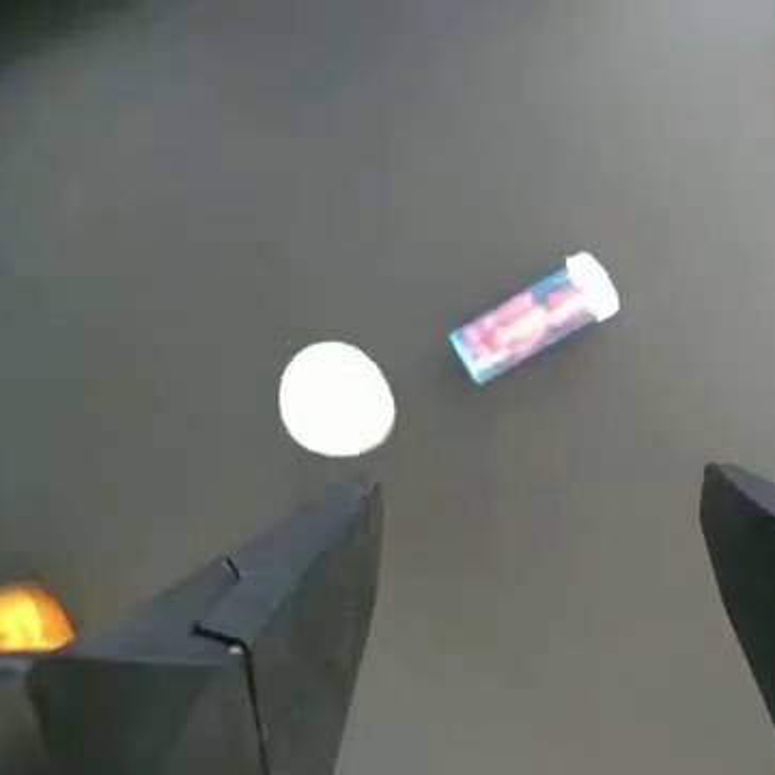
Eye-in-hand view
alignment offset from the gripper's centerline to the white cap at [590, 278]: 2.6 cm to the right, 0.0 cm up
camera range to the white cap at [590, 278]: 26.6 cm
